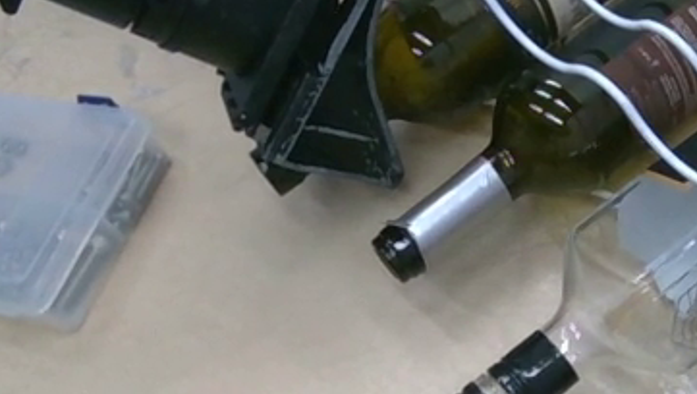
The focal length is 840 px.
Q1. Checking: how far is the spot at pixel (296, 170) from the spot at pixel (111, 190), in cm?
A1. They're about 13.7 centimeters apart.

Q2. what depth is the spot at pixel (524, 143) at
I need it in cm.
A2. Looks like 40.6 centimeters.

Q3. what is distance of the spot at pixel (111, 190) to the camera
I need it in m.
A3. It's roughly 0.526 meters from the lens.

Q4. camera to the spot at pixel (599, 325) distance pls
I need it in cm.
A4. 34.0 centimeters from the camera.

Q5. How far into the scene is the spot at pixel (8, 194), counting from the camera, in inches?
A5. Around 21.8 inches.

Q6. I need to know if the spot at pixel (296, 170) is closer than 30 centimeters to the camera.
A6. No

